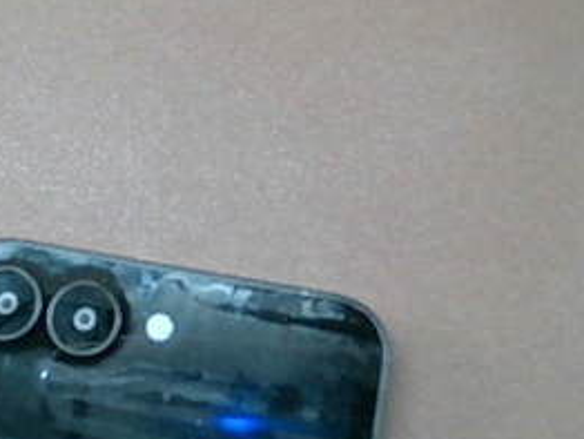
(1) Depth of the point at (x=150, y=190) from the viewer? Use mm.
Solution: 158
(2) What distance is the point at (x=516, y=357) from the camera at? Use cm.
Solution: 15.5
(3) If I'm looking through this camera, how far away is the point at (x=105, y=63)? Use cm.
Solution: 16.2
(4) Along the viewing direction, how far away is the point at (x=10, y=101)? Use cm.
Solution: 16.0
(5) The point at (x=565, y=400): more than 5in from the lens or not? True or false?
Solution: true
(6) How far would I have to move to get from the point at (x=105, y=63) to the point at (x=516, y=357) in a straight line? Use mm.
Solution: 92
